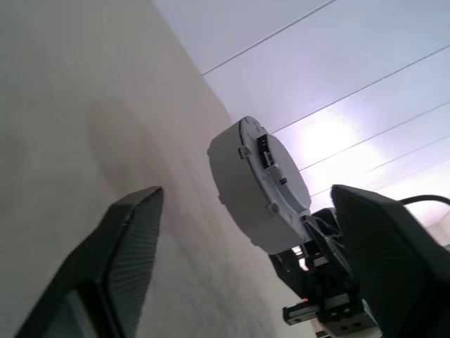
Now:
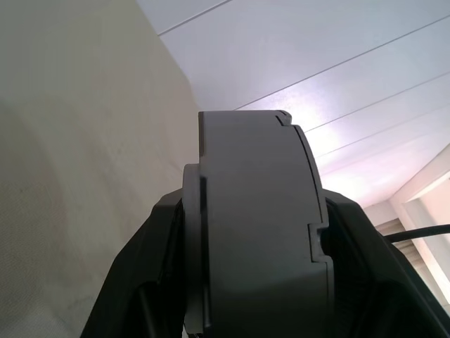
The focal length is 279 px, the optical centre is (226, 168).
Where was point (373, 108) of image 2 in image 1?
[410, 124]
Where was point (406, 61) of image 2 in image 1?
[438, 76]
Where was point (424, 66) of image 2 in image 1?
out of view
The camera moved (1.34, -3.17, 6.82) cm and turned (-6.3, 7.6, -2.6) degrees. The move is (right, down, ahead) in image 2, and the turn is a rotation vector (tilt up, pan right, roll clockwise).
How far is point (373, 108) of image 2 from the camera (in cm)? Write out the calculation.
Match in image 1: (410, 124)
Lens distortion: small
With the camera's turn undone = (410, 124) rotated by (6.3, -7.6, 2.6) degrees = (366, 104)
Parallax in x = 366 − 373 = -7 px, too small to triangulate
Depth ≈ 90.3 cm
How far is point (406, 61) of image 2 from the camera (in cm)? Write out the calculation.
Match in image 1: (438, 76)
Lens distortion: small
With the camera's turn undone = (438, 76) rotated by (6.3, -7.6, 2.6) degrees = (396, 59)
Parallax in x = 396 − 406 = -10 px
Pixels from centre = 396 − 226 = 170 px
Depth = (focal length × move right − pixels from centre × move ahead) / parallax = (279 × 1.34 − 170 × 6.82) / (-10) = (373.86 − 1159.4) / (-10) = -785.54 / (-10) = 78.6 cm
